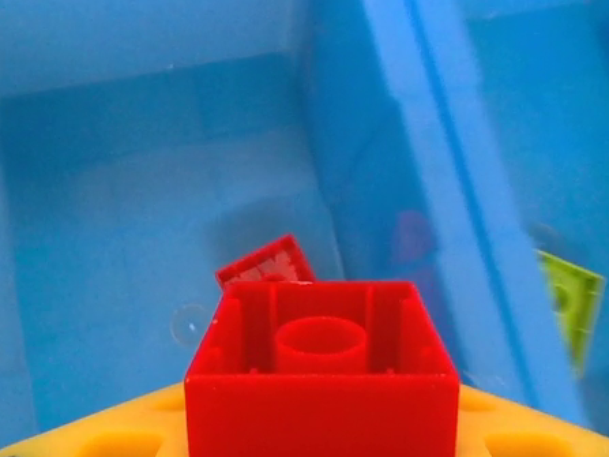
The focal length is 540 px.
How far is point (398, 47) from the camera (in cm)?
12.5
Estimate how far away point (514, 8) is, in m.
0.25
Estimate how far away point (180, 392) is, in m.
0.08
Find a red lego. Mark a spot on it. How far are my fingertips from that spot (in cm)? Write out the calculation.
Where the fingertips would meet: pixel (321, 404), depth ≈ 9.4 cm
Red lego: pixel (323, 382), depth ≈ 6.0 cm
Ahead = object depth − fingertip depth = 6.0 − 9.4 = -3.4 cm
Right of the fingertips ≈ 0.0 cm
Down from the fingertips ≈ -1.5 cm
Distance = √(ahead² + right² + down²) = √((-3.4)² + 0.0² + (-1.5)²) = 3.7 cm
